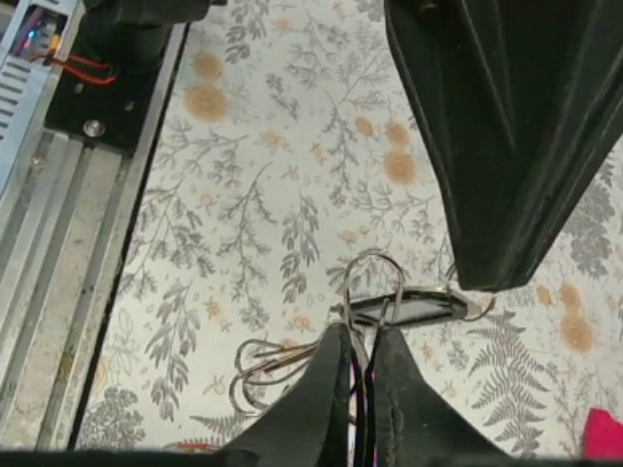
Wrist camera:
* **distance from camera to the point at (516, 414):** 59 cm
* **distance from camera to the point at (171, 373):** 48 cm
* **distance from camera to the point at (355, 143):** 64 cm
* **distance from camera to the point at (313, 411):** 9 cm
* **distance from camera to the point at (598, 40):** 13 cm
